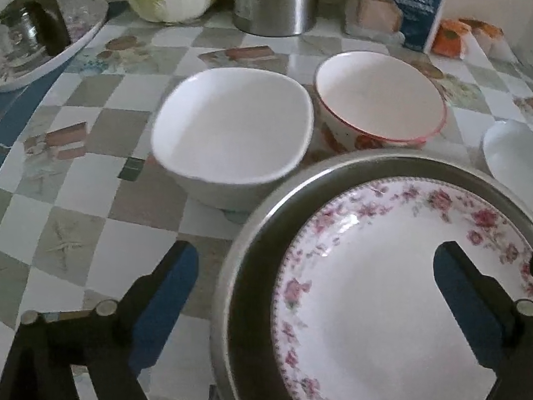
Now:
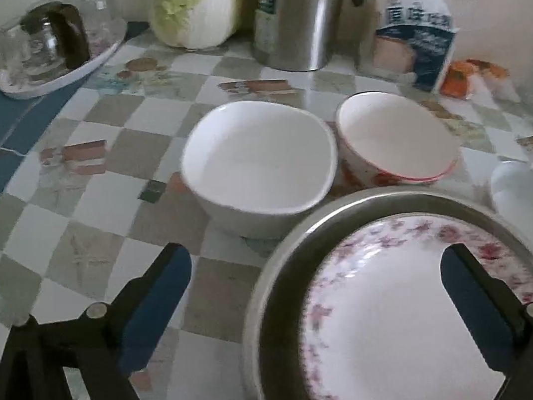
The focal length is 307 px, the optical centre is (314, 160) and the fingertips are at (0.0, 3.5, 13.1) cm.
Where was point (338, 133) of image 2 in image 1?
[317, 95]
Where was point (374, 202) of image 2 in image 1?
[355, 167]
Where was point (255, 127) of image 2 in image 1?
[228, 95]
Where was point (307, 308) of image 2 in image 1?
[281, 285]
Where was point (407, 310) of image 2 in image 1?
[395, 284]
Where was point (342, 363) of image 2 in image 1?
[322, 343]
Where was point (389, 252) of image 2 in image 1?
[374, 220]
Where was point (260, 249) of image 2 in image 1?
[241, 222]
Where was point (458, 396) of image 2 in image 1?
[452, 376]
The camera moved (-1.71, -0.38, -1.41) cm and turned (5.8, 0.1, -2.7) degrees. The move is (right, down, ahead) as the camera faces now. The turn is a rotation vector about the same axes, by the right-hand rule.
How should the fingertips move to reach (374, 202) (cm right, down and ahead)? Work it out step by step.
In image 1: (355, 167)
Lens distortion: too large to triangulate
Depth by eye ≈ 21.2 cm
Right of the camera ≈ 4.3 cm
Down from the camera ≈ 3.0 cm
From the fingertips = (right, down, depth) − fingertips = (4.3, 3.0, 21.2) − (0.0, 3.5, 13.1) = (4.3, -0.5, 8.1) cm
Between the fingers? no
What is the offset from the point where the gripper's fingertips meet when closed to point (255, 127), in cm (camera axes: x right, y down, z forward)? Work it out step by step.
In image 1: (228, 95)
Lens distortion: too large to triangulate
Depth by eye ≈ 26.8 cm
Right of the camera = (x − centre x) × depth / focal length = (255 − 314) × 26.8 / 307 = -5.2 cm
Down from the camera = (y − centre y) × depth / focal length = (127 − 160) × 26.8 / 307 = -2.9 cm
From the fingertips = (right, down, depth) − fingertips = (-5.2, -2.9, 26.8) − (0.0, 3.5, 13.1) = (-5.2, -6.4, 13.7) cm
Between the fingers? no
